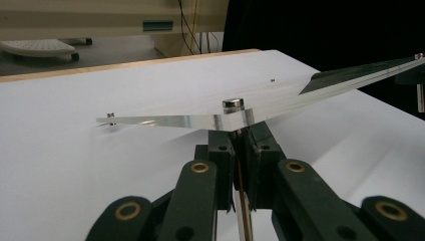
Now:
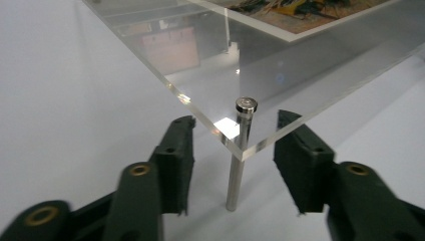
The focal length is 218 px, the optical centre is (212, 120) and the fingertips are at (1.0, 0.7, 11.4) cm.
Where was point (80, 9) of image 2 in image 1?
[96, 137]
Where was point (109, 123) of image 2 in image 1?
out of view
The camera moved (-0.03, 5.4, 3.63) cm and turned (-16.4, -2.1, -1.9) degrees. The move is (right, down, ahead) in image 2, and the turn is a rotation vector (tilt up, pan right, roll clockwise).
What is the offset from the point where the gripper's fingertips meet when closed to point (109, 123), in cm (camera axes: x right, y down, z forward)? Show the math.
In image 1: out of view, so can't triangulate
Estimated depth ≈ 13.8 cm
Right of the camera = (x - centre x) × depth / focal length = (109 - 212) × 13.8 / 218 = -6.5 cm
Down from the camera = (y - centre y) × depth / focal length = (123 - 120) × 13.8 / 218 = 0.2 cm
From the fingertips = (right, down, depth) - fingertips = (-6.5, 0.2, 13.8) - (1.0, 0.7, 11.4) = (-7.5, -0.5, 2.4) cm
Between the fingers? no
